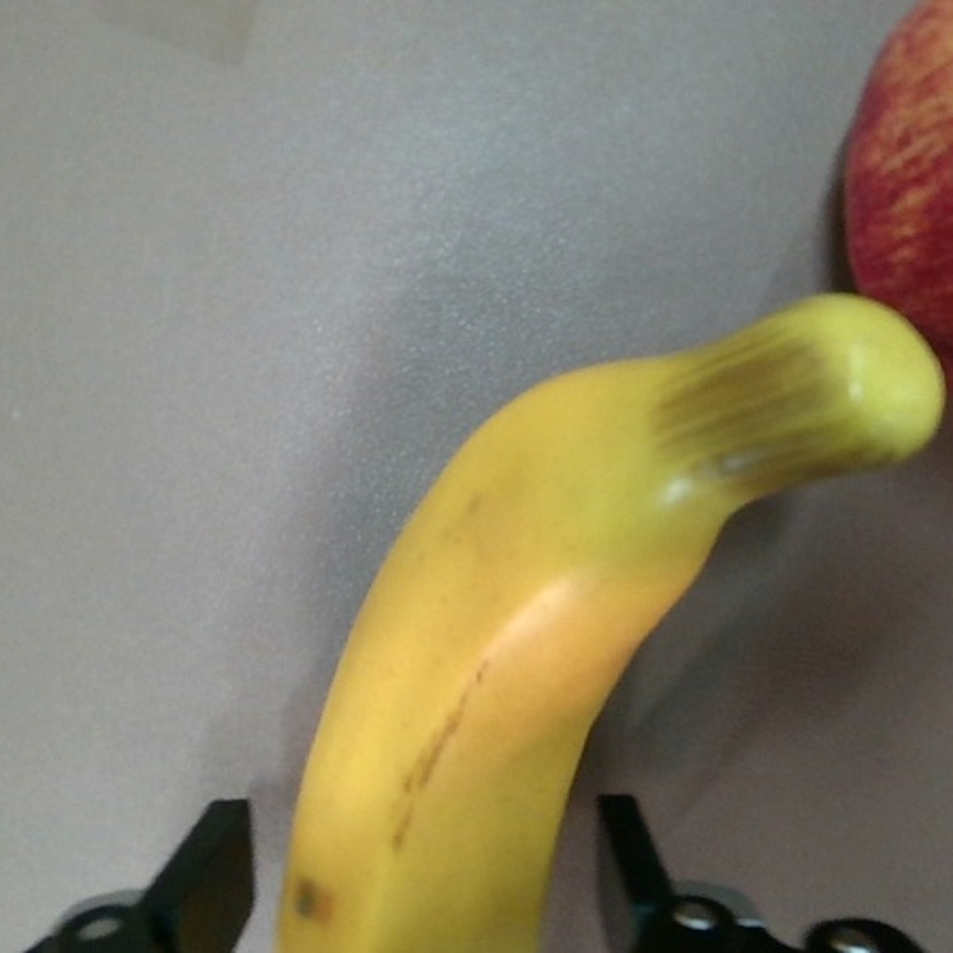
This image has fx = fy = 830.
Relative to the jaws, the side-to-side position of the banana is 2 centimeters to the right.
In the gripper frame, the banana's up/down displacement from the approach line is 7 centimeters up.
